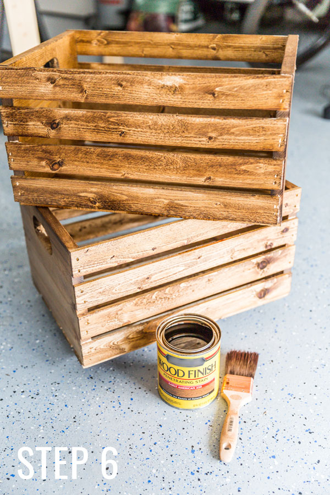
How much is the distance from the crate bottom slat at 203,306 to the wood plank at 147,165?
0.29 meters

Depth to the paint brush at 236,395, please.
1.26 meters

For this photo, is the crate bottom slat at 203,306 or the stain can at 188,360 closer to the camera?
the stain can

